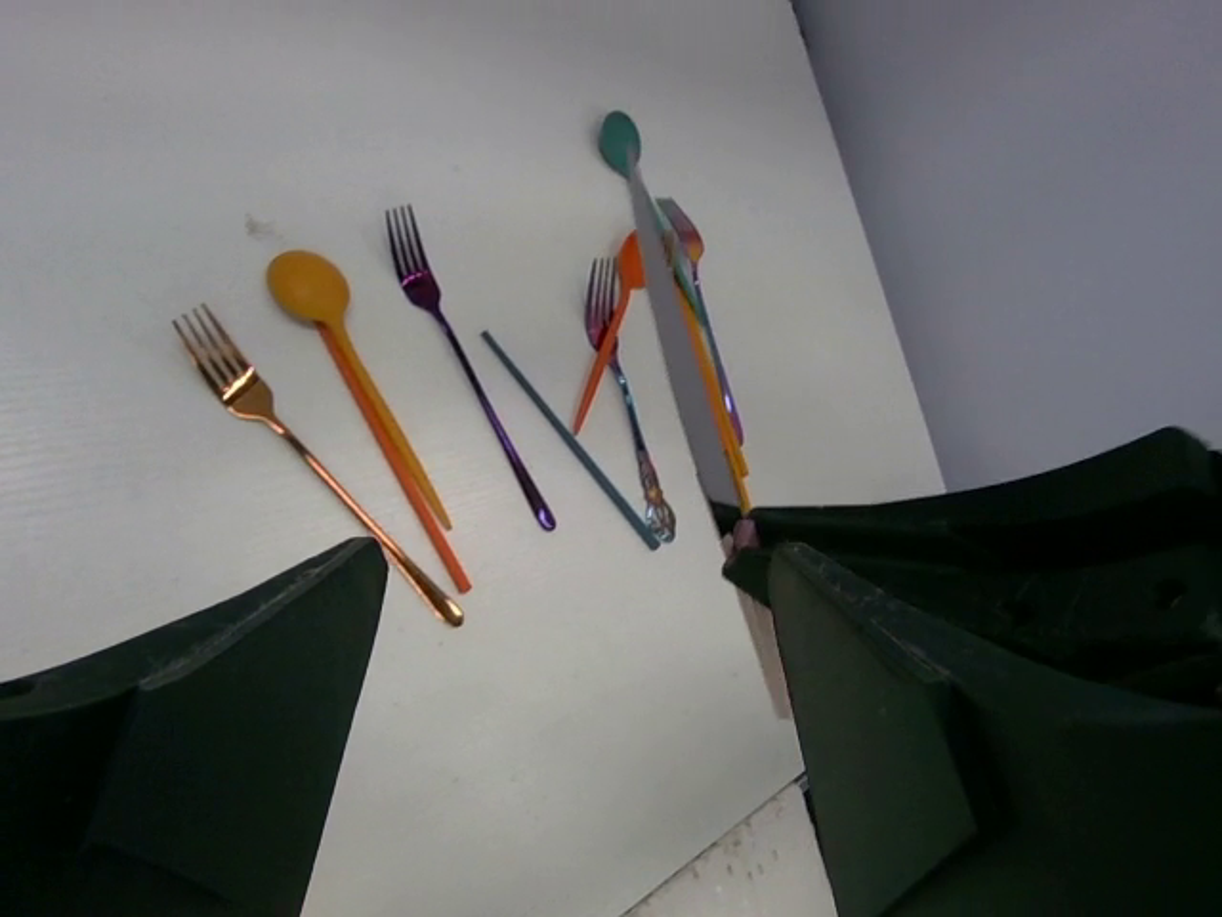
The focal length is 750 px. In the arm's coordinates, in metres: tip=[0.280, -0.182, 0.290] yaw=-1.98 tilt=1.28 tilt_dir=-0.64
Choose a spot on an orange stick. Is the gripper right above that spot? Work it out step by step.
Orange stick: pixel (392, 453)
Going straight down, the gripper lands at: (242, 644)
Gap right in the picture: about 0.061 m
Gap up in the picture: about 0.107 m
Picture right, in the arm's axes = (cos(yaw), sin(yaw)) = (cos(-1.98), sin(-1.98)) = (-0.398, -0.917)
Picture up, in the arm's axes = (-sin(yaw), cos(yaw)) = (0.917, -0.398)
Move = gap right * picture right + gap up * picture up = 0.061 * (-0.398, -0.917) + 0.107 * (0.917, -0.398) = (0.074, -0.099) m
Goal = tip + move = (0.280, -0.182) + (0.074, -0.099) = (0.354, -0.281) m
Distance to move = sqrt(0.074^2 + (-0.099)^2) = 0.124 m
Lined up (within 0.02 m)? 0.124 >= 0.02, so no
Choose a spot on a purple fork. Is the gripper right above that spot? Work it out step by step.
Purple fork: pixel (417, 277)
Going straight down, the gripper lands at: (242, 644)
Gap right in the picture: about 0.064 m
Gap up in the picture: about 0.217 m
Picture right, in the arm's axes = (cos(yaw), sin(yaw)) = (cos(-1.98), sin(-1.98)) = (-0.398, -0.917)
Picture up, in the arm's axes = (-sin(yaw), cos(yaw)) = (0.917, -0.398)
Move = gap right * picture right + gap up * picture up = 0.064 * (-0.398, -0.917) + 0.217 * (0.917, -0.398) = (0.174, -0.145) m
Goal = tip + move = (0.280, -0.182) + (0.174, -0.145) = (0.454, -0.327) m
Distance to move = sqrt(0.174^2 + (-0.145)^2) = 0.226 m
Lined up (within 0.02 m)? 0.226 >= 0.02, so no
